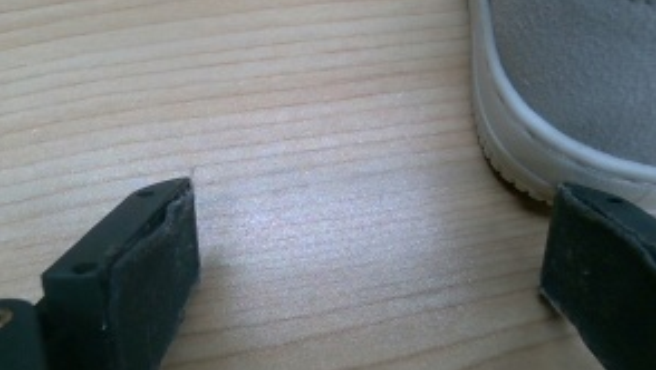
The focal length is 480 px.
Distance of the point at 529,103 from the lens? 8.8 cm
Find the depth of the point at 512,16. 8.9 cm
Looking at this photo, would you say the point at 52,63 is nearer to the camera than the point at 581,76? No
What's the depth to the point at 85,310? 6.1 cm
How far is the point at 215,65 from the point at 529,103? 8.2 cm
